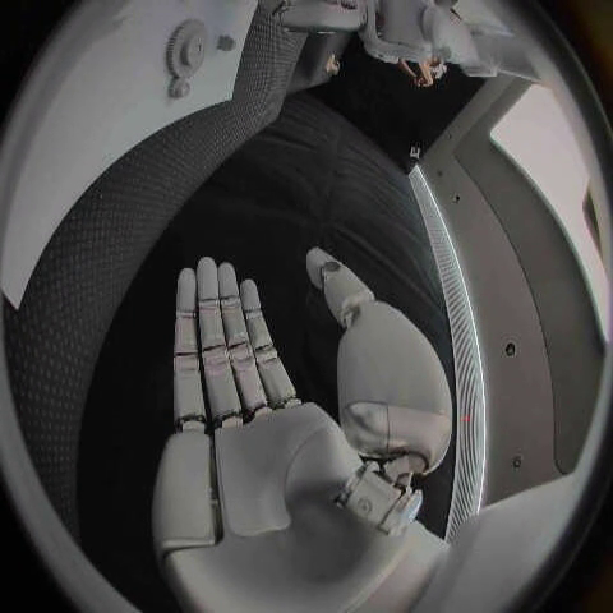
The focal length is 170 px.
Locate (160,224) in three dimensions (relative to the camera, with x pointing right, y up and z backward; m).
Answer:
(-0.230, 0.107, -0.212)

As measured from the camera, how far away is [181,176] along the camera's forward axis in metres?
0.218

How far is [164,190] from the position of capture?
189mm

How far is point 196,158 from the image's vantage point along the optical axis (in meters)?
0.232

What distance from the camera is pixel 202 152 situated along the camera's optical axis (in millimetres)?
241

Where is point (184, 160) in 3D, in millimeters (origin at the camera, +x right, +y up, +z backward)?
(-191, 190, -203)

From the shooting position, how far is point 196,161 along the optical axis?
0.773ft

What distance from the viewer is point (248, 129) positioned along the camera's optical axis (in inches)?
14.87

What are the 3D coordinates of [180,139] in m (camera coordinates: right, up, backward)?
(-0.178, 0.196, -0.170)

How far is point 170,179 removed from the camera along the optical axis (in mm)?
192

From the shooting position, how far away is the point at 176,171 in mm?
199

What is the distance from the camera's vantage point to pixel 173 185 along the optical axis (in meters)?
0.206
